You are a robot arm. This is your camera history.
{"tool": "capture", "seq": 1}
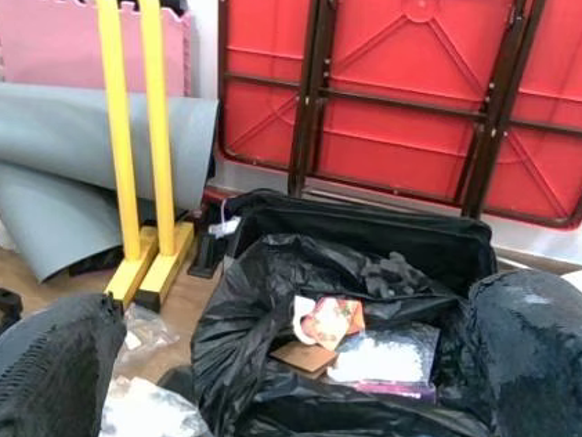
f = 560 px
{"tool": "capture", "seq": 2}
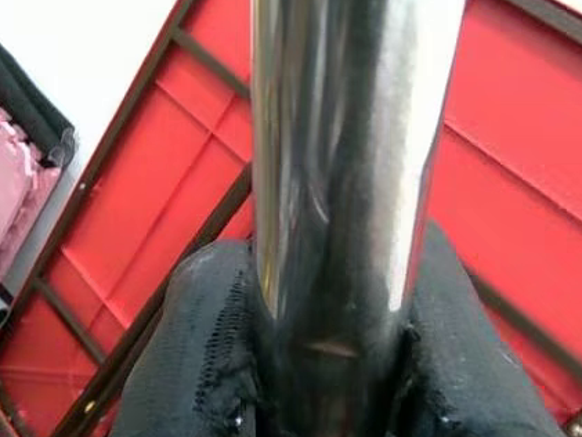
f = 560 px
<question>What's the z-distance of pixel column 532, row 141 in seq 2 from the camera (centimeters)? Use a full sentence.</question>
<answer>The depth of pixel column 532, row 141 in seq 2 is 53.2 centimeters.</answer>
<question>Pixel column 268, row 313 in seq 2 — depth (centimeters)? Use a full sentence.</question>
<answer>From the look of it, pixel column 268, row 313 in seq 2 is 6.3 centimeters from the camera.</answer>
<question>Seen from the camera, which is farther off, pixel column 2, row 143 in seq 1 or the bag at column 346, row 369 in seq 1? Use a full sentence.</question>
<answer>In terms of distance to the camera, between pixel column 2, row 143 in seq 1 and the bag at column 346, row 369 in seq 1 the larger belongs to pixel column 2, row 143 in seq 1.</answer>
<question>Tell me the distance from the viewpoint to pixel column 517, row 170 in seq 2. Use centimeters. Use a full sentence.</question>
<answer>Pixel column 517, row 170 in seq 2 has a depth from the camera of 53.2 centimeters.</answer>
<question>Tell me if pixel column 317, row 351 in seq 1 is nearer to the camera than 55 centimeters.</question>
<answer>no</answer>
